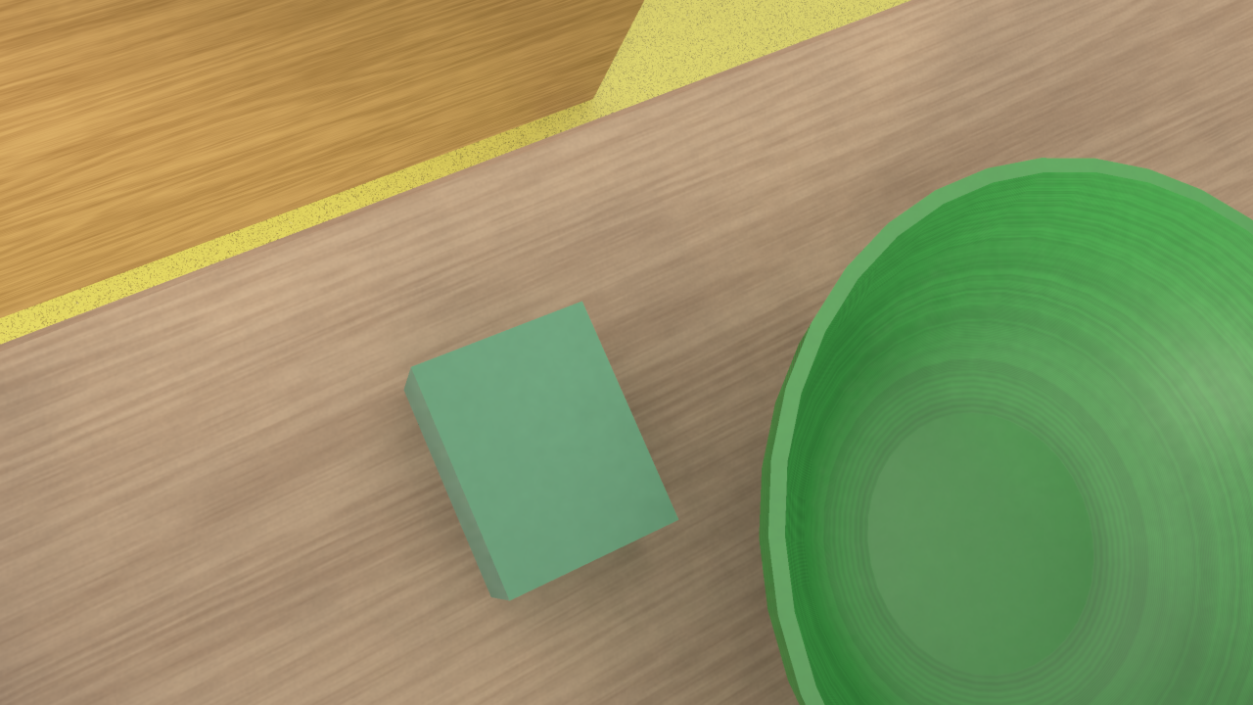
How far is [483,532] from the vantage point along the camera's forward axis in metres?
0.18

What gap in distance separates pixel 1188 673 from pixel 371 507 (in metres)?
0.18

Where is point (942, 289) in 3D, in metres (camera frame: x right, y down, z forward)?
(0.070, -0.014, 0.224)

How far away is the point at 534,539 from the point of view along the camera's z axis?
0.19 meters

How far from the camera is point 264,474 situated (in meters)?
0.20

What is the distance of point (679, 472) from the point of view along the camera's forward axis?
0.22 metres

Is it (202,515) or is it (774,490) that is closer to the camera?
(774,490)

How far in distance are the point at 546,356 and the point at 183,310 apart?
74 millimetres

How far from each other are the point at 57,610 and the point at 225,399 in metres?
0.05

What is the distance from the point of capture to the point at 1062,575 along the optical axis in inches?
9.33

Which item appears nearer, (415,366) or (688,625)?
(415,366)

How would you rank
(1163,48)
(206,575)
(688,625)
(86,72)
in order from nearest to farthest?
(206,575)
(688,625)
(1163,48)
(86,72)

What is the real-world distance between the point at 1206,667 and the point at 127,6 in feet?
2.18

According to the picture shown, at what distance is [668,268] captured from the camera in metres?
0.23

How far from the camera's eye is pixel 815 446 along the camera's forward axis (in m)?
0.22

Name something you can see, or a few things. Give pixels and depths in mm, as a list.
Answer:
- block (537, 450): 189 mm

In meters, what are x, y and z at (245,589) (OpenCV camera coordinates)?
(-0.073, 0.046, 0.194)

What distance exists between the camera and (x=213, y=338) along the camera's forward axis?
0.20 meters
